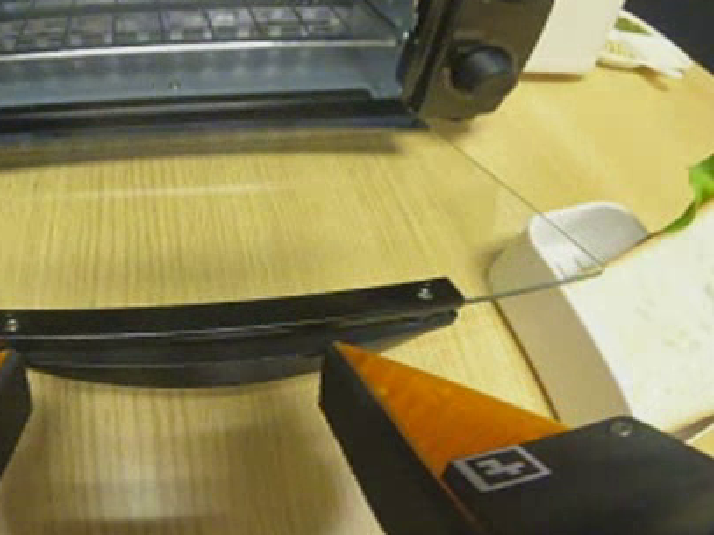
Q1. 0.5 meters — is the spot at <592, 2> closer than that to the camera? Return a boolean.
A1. True

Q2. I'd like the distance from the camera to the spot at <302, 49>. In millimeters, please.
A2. Roughly 311 millimeters from the viewpoint.

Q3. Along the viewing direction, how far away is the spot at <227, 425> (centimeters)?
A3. It's 21.6 centimeters away.

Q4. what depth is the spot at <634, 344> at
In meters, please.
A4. I'd estimate 0.250 meters.

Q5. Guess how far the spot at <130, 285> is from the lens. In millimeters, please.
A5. Roughly 243 millimeters.

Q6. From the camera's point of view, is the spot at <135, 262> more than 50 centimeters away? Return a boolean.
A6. False

